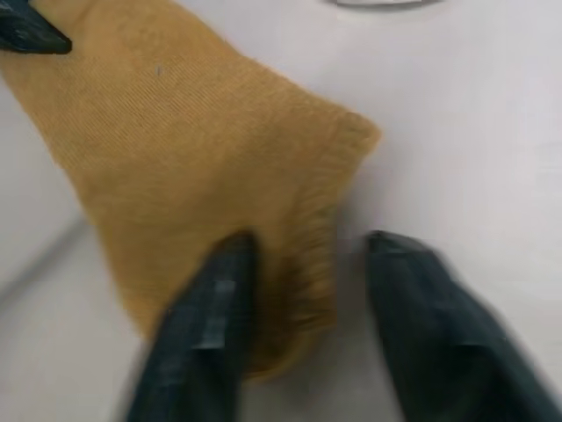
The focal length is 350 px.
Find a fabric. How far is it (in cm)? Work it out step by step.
Position in the image: (186, 147)
Edges: (114, 274), (245, 58)
Apparent size = √((245 − 114)² + (274 − 58)²) = 253 px
Actual size ≈ 8.5 cm
Depth = focal length × actual size / apparent size = 350 × 8.5 / 253 = 11.8 cm
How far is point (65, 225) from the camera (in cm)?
12.1
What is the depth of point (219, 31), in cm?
14.9
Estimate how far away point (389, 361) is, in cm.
7.4
